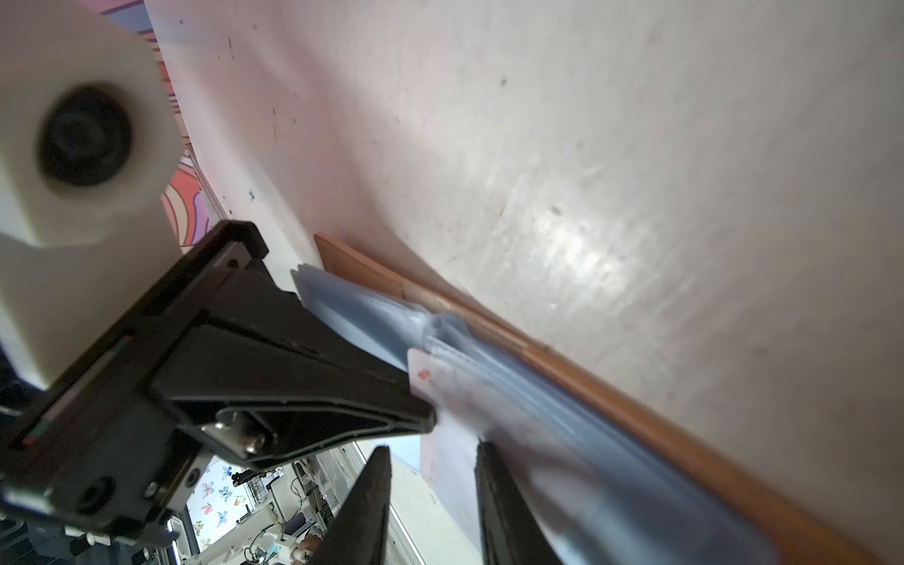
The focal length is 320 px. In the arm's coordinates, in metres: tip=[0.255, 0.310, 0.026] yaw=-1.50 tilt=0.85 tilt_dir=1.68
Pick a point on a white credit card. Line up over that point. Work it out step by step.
White credit card: at (431, 387)
Going straight down, the gripper lands at: (465, 439)
Gap right in the image: about -0.013 m
Gap up in the image: about 0.013 m
Image right, in the arm's axes = (cos(yaw), sin(yaw)) = (cos(-1.50), sin(-1.50)) = (0.071, -0.997)
Image up, in the arm's axes = (-sin(yaw), cos(yaw)) = (0.997, 0.071)
Move = gap right * image right + gap up * image up = -0.013 * (0.071, -0.997) + 0.013 * (0.997, 0.071) = (0.012, 0.014) m
Target = tip + move = (0.255, 0.310) + (0.012, 0.014) = (0.267, 0.324) m
Distance to move = sqrt(0.012^2 + 0.014^2) = 0.018 m
Already lined up (within 0.02 m)? 0.018 < 0.02, so yes
